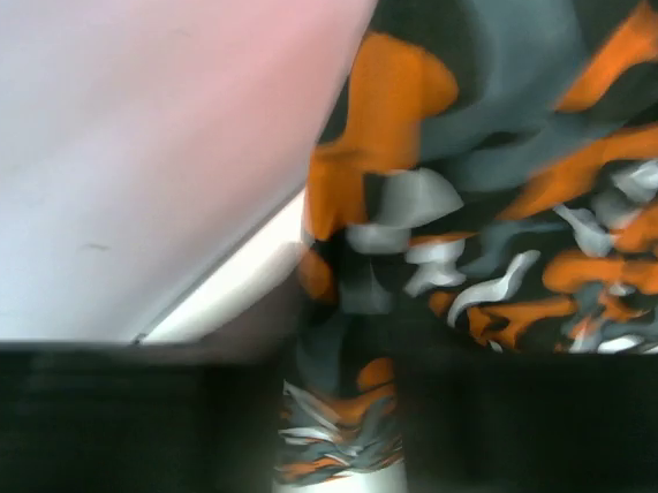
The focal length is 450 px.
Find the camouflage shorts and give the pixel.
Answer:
[506,158]

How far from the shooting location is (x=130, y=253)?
579mm

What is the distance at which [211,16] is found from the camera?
50.5 centimetres

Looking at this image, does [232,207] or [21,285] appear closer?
[21,285]

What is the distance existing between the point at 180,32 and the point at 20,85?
6.82 inches

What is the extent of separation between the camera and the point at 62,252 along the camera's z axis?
0.508 metres

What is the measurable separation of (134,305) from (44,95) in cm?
30.7

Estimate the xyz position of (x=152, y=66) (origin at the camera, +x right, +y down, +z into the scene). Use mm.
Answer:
(-195, -200, 479)

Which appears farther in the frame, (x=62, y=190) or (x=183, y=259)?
(x=183, y=259)

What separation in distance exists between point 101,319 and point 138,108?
286 mm

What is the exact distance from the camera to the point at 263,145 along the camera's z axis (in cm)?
66.9

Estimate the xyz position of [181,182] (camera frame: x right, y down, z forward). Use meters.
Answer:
(-0.196, -0.088, 0.586)

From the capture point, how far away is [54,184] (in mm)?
463

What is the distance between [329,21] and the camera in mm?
656

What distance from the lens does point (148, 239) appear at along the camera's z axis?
1.928 ft

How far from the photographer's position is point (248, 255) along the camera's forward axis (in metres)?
0.683

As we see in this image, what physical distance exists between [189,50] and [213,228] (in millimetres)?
258
